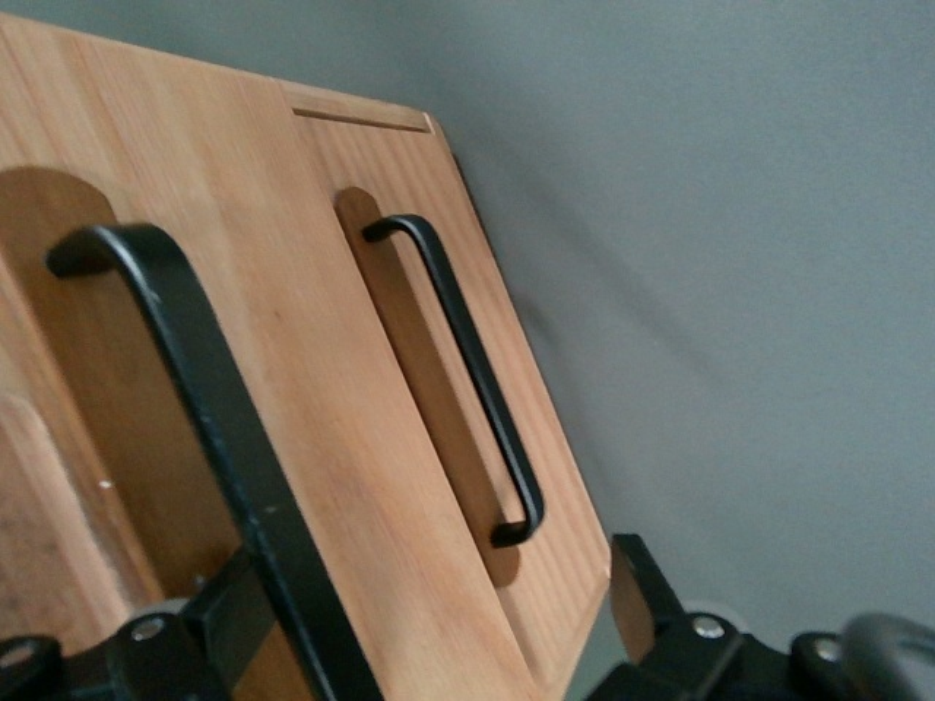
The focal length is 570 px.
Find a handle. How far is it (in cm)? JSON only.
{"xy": [148, 259], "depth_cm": 11.2}
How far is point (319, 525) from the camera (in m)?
0.176
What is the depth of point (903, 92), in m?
0.268
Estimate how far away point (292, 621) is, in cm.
11.4
